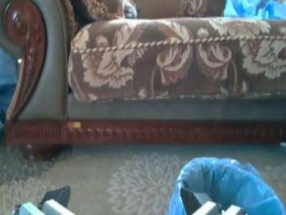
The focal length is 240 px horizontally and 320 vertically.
As seen in the photo, which lies farther from the camera: the spot at (98,5) or the spot at (246,186)?
=> spot at (98,5)
When you look at this picture and think about how far things are from the camera, which would you say is nearer, the spot at (265,24) or the garbage bag located at (257,208)?
=> garbage bag located at (257,208)
From the spot at (45,17), how far is the spot at (98,5), in inches?
=> 8.5
In this image, is the spot at (45,17) over 20 inches away from the camera?
=> Yes.
What distance separates the garbage bag located at (257,208) from the spot at (118,12), in inches?
=> 30.3
